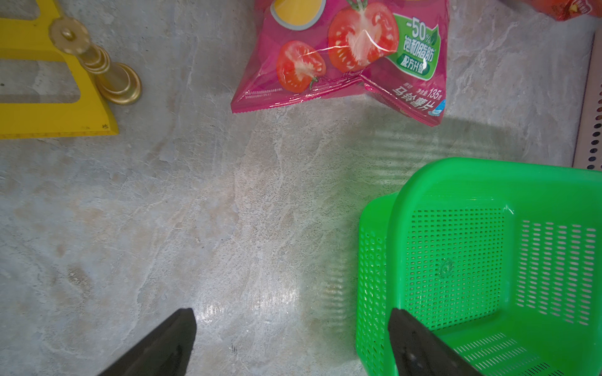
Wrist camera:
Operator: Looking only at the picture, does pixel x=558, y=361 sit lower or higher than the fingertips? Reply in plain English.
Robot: In the picture, pixel x=558, y=361 appears lower than the fingertips.
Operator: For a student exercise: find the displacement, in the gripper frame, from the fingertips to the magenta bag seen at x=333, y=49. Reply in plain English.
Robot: Head 1.1 inches to the right, 4.3 inches up and 4.6 inches forward.
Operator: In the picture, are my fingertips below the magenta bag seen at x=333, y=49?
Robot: Yes.
